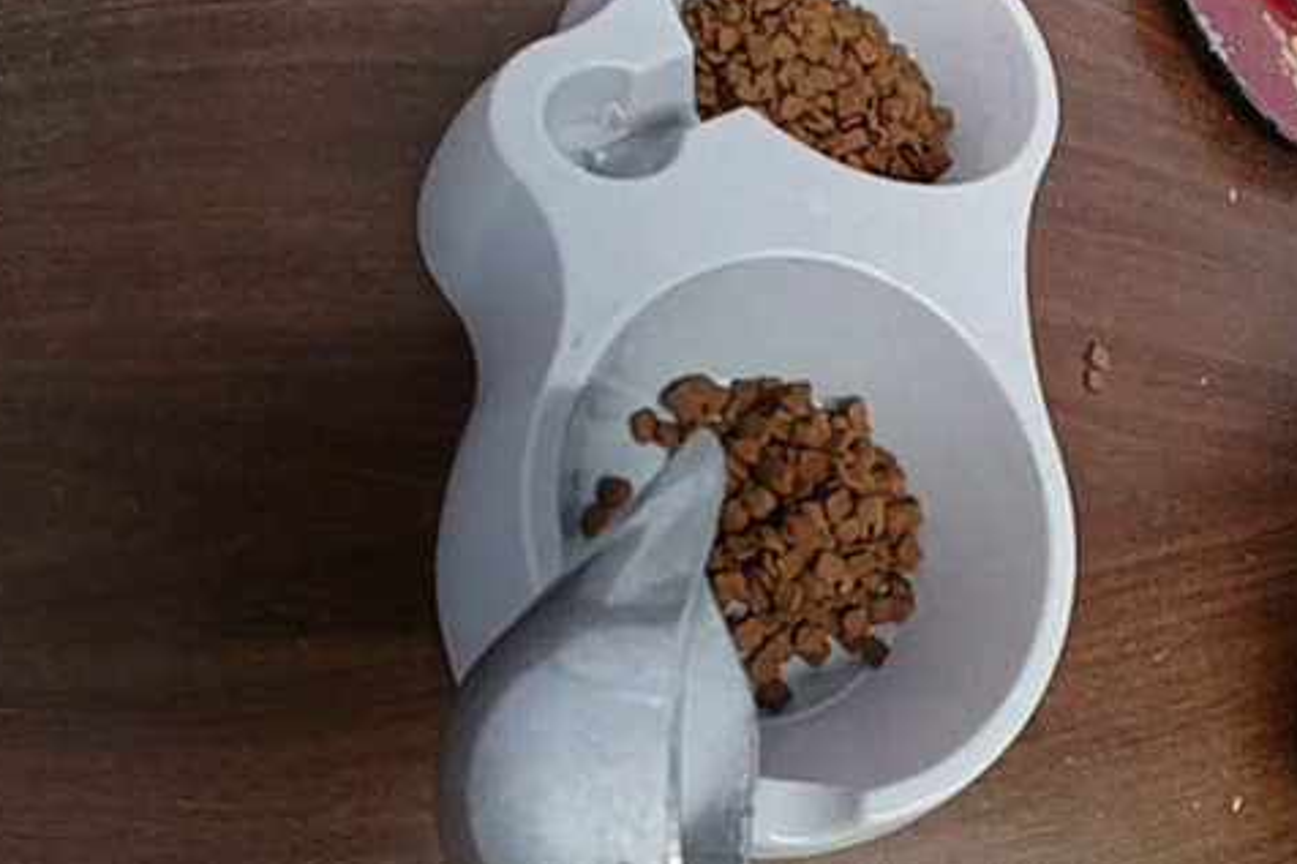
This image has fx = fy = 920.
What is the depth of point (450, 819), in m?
0.104
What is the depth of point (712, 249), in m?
0.200
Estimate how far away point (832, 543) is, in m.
0.236
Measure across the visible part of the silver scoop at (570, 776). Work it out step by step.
Physical size ≈ 3.7 cm
Edge pixels: (442, 766), (751, 791)
Size in the image = √((751 − 442)² + (791 − 766)²) = 310 px
